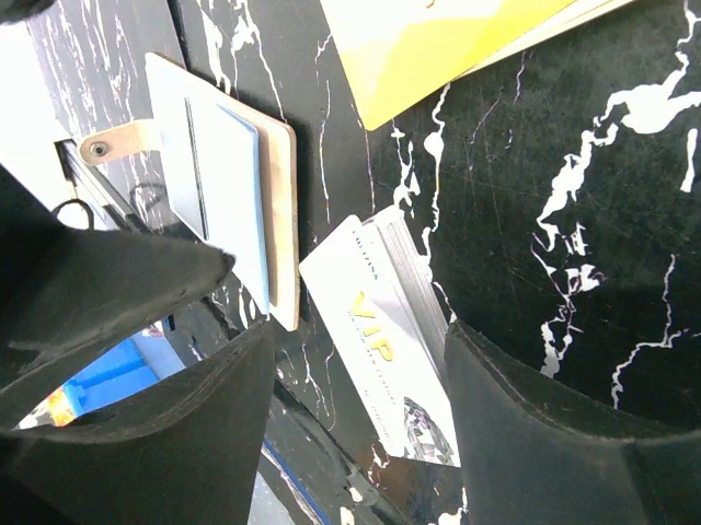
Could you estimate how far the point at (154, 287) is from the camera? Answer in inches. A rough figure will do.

Roughly 6 in.

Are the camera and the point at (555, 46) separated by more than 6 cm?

yes

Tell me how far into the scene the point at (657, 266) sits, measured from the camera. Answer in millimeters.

Depth: 95 mm.

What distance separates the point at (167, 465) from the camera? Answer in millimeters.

About 69 mm.

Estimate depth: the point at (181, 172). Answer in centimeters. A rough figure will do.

Somewhere near 29 cm.

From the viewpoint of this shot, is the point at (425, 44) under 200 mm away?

yes

